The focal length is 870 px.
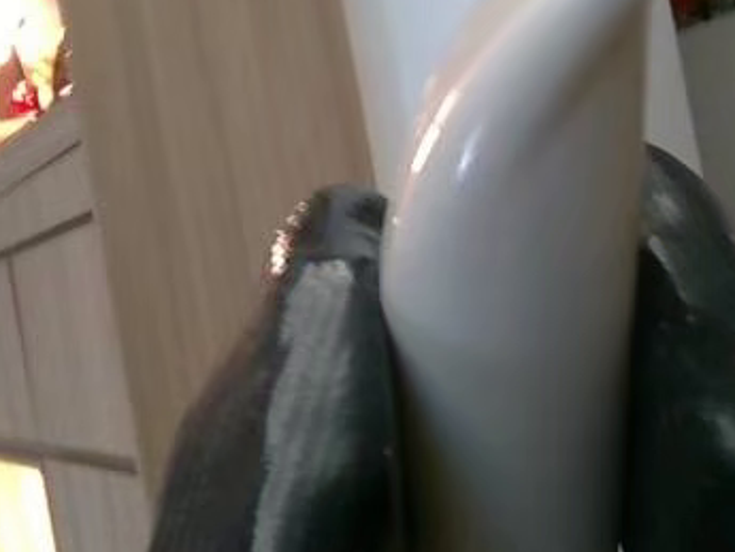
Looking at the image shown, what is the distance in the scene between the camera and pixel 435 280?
6.5cm

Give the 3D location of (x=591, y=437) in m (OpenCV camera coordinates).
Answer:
(0.017, 0.013, 0.068)

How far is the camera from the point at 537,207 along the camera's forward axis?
62mm

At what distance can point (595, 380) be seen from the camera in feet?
0.22

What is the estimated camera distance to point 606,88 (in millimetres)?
61

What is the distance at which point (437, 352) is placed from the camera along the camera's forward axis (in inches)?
2.63

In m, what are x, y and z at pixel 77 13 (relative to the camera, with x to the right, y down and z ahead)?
(-0.324, -0.294, 0.947)

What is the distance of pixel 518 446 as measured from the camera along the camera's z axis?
2.68 inches

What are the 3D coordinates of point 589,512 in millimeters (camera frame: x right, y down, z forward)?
(18, 19, 69)

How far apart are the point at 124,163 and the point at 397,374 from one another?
0.94 m

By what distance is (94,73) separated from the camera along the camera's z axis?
37.52 inches

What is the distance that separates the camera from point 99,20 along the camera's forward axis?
96.1cm

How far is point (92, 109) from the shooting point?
94.7 centimetres
